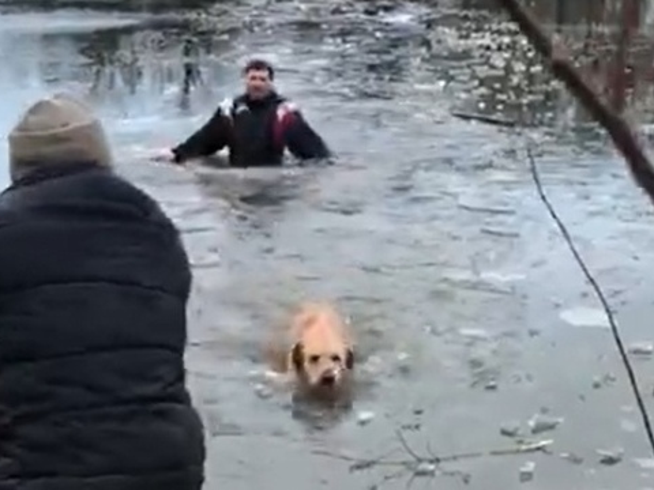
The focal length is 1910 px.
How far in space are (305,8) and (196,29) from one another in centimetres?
464

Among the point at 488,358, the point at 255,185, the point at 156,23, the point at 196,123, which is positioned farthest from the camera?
the point at 156,23

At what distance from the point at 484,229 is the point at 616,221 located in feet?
3.07

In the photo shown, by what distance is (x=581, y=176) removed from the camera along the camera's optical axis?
1429 cm

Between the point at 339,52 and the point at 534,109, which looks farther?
the point at 339,52

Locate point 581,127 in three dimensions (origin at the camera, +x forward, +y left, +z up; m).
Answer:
(16.22, -2.15, 1.00)

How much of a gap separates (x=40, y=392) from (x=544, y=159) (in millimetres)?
11751

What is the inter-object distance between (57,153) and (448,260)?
8.06 meters

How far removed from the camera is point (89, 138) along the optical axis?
365 cm

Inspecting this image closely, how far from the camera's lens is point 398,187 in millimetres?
14092

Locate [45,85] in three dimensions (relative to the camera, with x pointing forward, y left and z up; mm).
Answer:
(19382, 2867, 1631)

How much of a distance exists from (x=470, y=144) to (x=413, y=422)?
25.8 feet

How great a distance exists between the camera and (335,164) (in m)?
14.9

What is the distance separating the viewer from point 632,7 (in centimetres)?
353

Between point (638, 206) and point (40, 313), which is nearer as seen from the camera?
point (40, 313)

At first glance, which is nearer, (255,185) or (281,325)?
(281,325)

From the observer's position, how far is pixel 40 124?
3.61 meters

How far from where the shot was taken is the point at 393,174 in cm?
1460

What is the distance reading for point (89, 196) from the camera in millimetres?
3595

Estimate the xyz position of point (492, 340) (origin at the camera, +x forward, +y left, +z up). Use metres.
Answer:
(9.63, -0.83, -0.48)

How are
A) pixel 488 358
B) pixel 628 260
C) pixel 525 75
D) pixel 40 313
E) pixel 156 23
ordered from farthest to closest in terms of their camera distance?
pixel 156 23
pixel 525 75
pixel 628 260
pixel 488 358
pixel 40 313

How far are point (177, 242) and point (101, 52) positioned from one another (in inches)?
764

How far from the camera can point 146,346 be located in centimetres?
357
